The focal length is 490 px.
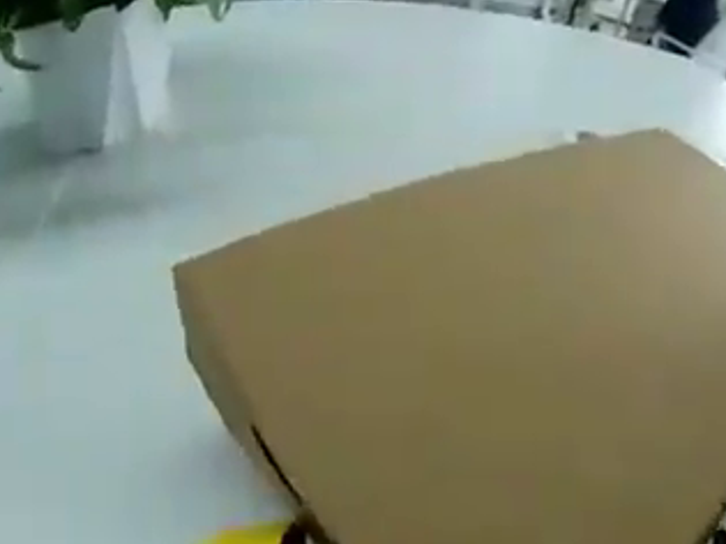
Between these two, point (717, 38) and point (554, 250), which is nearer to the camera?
point (554, 250)

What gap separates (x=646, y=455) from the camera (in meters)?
0.098

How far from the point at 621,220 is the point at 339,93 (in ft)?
1.186

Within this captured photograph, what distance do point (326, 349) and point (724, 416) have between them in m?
0.112

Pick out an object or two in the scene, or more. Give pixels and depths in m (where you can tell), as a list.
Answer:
- plain brown cardboard shoe box (503,393): 0.113 m
- white pot (88,70)

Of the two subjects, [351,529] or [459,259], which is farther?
[459,259]

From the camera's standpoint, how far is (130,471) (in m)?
0.185

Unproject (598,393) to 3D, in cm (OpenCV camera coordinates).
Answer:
(6.0, 3.1, 11.2)

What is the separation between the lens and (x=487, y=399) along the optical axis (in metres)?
0.111

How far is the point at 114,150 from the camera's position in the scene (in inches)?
15.07

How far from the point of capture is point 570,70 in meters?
0.624

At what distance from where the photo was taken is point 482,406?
0.360 feet

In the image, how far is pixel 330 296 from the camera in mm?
134

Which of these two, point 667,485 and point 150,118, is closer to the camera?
point 667,485

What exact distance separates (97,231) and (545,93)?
48.9 cm

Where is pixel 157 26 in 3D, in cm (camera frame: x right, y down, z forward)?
(-19.2, -21.1, 36.2)

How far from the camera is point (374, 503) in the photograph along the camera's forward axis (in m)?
0.093

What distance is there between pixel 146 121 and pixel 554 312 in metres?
0.407
